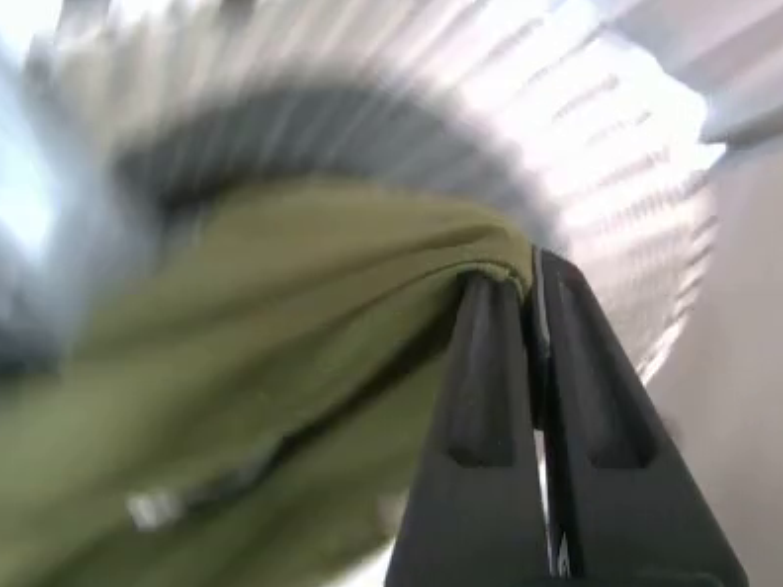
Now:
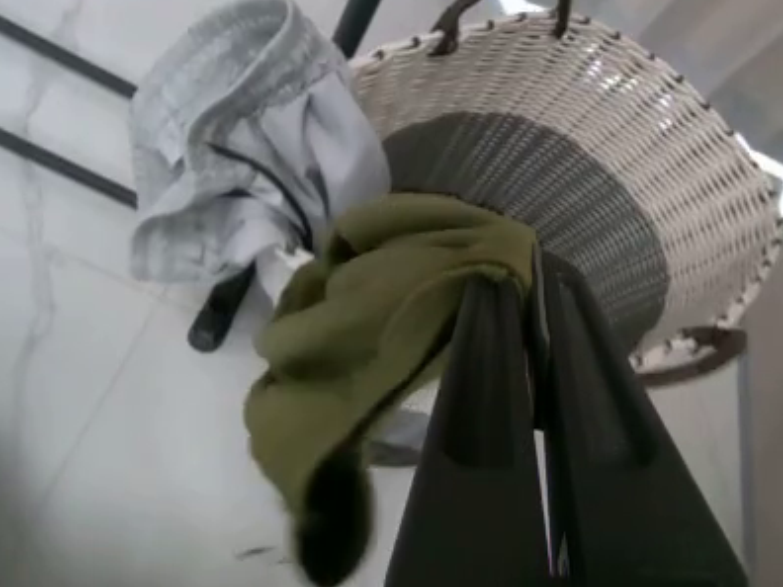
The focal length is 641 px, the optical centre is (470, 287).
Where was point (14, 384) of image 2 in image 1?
out of view
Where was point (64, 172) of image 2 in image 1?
out of view
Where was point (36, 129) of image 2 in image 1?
out of view
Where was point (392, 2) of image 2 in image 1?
out of view
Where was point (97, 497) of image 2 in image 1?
out of view
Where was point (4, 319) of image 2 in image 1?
out of view
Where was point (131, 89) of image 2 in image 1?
out of view
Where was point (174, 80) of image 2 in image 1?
out of view
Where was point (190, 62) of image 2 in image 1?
out of view
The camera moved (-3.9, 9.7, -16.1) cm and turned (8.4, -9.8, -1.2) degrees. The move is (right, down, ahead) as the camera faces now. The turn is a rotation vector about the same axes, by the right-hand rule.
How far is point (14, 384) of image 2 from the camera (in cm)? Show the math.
Same point in image 1: out of view, so can't triangulate
Depth ≈ 66.7 cm
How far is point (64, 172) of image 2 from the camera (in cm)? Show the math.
Same point in image 1: out of view, so can't triangulate
Depth ≈ 76.6 cm
